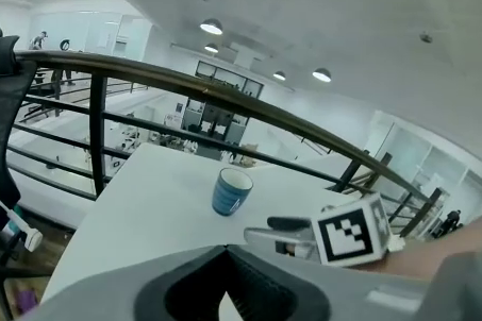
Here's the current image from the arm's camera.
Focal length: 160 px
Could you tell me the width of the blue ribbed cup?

6.7 centimetres

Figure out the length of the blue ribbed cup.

10.4 centimetres

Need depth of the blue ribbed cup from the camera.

32.4 centimetres

